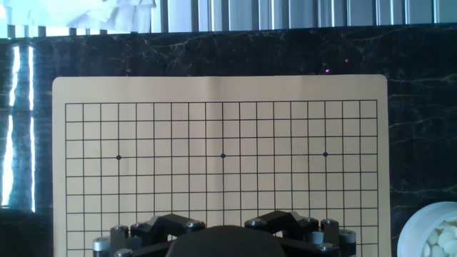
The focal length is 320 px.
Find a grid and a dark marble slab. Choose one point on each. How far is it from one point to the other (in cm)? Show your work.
Grid: at (218, 163), depth ≈ 42.5 cm
Dark marble slab: at (405, 53), depth ≈ 43.1 cm
Gap across the image ≈ 28.8 cm
Depth gap = 43.1 - 42.5 = 0.6 cm
Total distance = sqrt(gap across the image^2 + depth gap^2) = sqrt(28.8^2 + 0.6^2) = 28.8 cm
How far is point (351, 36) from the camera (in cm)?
43.0
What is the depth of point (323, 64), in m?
0.429
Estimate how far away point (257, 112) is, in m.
0.426
